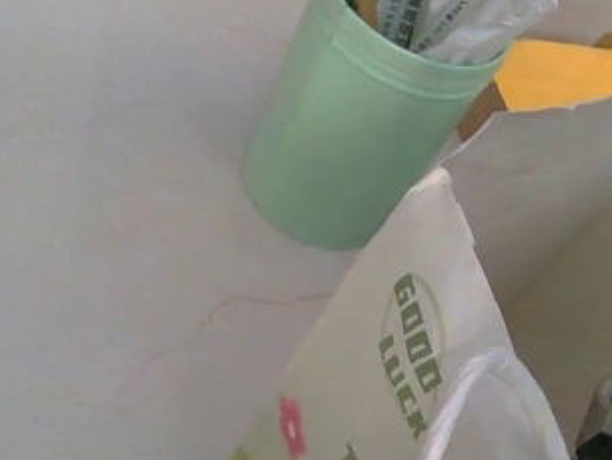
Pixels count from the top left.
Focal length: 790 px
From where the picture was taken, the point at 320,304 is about 466 millimetres away.
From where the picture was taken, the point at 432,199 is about 165 millimetres away.
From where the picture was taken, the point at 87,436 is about 375 millimetres away.
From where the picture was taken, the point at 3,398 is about 375 millimetres away.
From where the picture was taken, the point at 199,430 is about 394 millimetres away.
